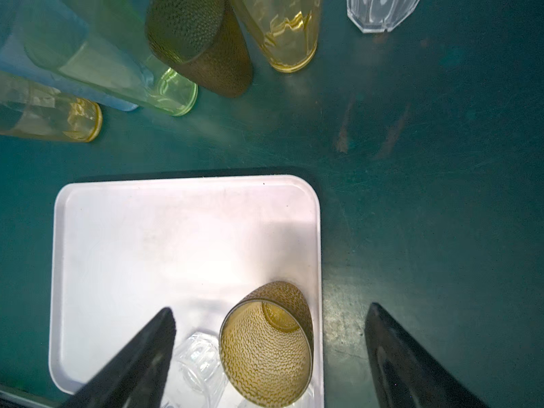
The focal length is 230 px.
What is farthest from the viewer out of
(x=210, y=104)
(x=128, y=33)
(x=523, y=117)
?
(x=210, y=104)

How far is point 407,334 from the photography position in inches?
3.23

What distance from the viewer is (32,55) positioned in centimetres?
16.6

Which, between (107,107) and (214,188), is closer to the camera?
(214,188)

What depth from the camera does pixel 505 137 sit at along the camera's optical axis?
20.5 cm

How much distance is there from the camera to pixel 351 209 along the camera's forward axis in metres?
0.239

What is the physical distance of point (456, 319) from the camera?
218mm

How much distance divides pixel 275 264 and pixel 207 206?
10.3cm

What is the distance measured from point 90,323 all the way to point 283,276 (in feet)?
0.946

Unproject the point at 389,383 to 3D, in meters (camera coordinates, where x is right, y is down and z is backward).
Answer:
(0.041, 0.058, -0.086)

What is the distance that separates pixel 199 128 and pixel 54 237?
27.0 cm

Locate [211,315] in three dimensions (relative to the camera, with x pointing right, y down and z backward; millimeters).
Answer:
(-72, 122, -278)

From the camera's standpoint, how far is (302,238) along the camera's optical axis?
249 millimetres

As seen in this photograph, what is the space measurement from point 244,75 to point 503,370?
34.4 cm

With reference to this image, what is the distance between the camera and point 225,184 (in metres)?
0.271

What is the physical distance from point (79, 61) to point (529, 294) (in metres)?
0.398

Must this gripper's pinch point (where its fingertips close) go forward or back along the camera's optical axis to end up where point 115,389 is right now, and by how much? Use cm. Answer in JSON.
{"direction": "back", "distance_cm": 3.6}

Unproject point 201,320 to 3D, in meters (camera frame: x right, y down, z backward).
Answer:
(-0.085, 0.129, -0.282)

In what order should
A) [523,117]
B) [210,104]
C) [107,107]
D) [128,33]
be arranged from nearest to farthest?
[128,33], [523,117], [210,104], [107,107]

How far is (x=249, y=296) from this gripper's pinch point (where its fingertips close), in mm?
96

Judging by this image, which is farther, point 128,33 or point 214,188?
point 214,188

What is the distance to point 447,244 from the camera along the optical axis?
218 millimetres

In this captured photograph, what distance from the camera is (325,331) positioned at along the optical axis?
0.812ft

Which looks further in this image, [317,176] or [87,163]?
[87,163]

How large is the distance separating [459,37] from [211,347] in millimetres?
393

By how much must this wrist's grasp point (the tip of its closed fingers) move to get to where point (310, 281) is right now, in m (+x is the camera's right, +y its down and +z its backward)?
(0.044, 0.031, -0.150)

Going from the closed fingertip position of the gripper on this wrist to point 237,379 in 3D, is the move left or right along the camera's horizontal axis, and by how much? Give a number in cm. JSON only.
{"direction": "left", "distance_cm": 2.3}
